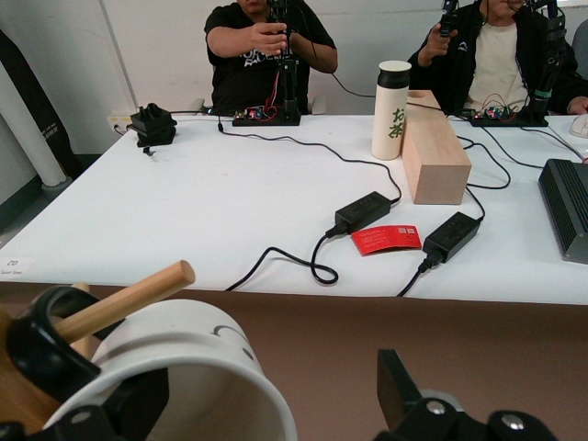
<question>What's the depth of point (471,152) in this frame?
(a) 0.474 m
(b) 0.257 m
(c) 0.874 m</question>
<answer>(c) 0.874 m</answer>
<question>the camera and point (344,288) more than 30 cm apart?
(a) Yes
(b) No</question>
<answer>(a) Yes</answer>
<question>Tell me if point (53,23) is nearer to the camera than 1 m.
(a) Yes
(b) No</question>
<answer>(b) No</answer>
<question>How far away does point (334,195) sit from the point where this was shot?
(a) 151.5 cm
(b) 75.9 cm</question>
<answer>(b) 75.9 cm</answer>
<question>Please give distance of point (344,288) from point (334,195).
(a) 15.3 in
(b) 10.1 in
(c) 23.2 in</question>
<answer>(b) 10.1 in</answer>
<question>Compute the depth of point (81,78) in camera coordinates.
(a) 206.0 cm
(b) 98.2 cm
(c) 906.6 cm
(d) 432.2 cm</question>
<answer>(a) 206.0 cm</answer>
